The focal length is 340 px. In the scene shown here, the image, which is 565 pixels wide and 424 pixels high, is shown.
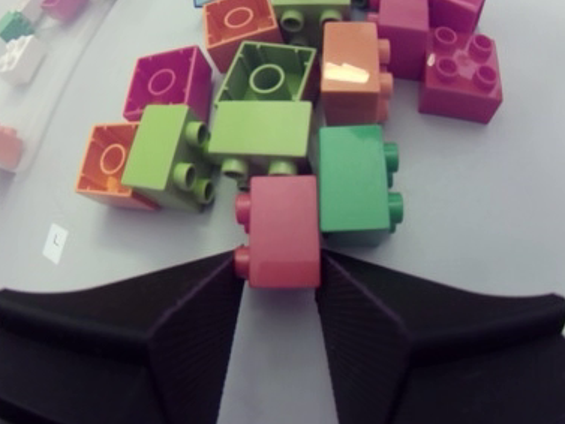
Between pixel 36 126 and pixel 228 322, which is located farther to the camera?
pixel 36 126

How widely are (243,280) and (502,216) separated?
98 mm

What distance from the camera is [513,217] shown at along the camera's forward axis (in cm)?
10.9

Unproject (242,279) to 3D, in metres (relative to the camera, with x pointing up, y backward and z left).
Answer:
(-0.023, -0.111, 0.013)

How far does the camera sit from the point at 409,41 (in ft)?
0.353

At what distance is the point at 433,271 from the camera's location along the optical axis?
0.111 m

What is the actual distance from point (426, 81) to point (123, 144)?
124 mm

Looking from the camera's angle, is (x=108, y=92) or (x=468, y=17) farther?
(x=108, y=92)

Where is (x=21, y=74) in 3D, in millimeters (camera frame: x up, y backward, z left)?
(70, -135, 145)

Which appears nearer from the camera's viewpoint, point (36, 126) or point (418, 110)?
point (418, 110)

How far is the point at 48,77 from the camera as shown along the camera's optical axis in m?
0.156

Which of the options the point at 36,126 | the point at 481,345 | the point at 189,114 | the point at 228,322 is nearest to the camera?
the point at 481,345

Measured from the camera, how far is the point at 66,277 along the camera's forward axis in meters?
0.140

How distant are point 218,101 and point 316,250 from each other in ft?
0.213

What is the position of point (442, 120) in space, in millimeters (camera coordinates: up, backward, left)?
(35, -123, -65)

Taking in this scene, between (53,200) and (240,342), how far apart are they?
12.4 centimetres

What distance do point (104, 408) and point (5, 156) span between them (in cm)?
18.3

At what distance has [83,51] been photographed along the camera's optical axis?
17.8 cm

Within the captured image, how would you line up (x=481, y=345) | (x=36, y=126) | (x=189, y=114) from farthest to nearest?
(x=36, y=126) → (x=189, y=114) → (x=481, y=345)

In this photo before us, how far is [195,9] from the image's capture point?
6.57 inches

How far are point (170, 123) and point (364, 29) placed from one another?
7.7cm

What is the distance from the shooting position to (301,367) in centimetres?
11.2

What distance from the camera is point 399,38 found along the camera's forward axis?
108 millimetres
